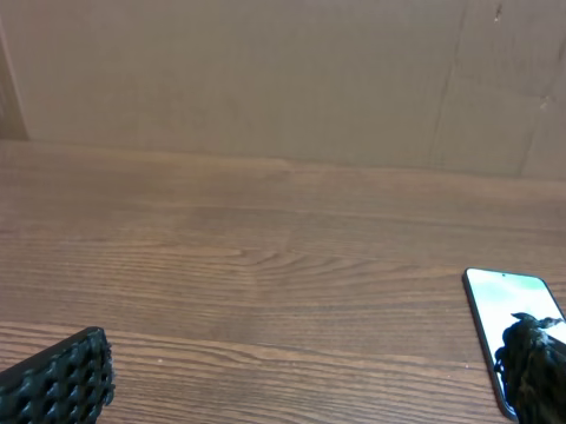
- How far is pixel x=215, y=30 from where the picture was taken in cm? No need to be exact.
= 54
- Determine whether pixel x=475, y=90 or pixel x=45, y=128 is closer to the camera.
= pixel x=475, y=90
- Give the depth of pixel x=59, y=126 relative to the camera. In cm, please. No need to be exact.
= 64
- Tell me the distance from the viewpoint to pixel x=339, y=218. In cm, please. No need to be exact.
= 47
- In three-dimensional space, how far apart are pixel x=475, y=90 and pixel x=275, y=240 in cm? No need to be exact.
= 37
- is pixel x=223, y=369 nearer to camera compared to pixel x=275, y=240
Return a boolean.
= true
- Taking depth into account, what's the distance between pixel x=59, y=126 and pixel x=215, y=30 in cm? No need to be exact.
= 31
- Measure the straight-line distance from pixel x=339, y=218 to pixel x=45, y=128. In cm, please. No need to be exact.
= 52
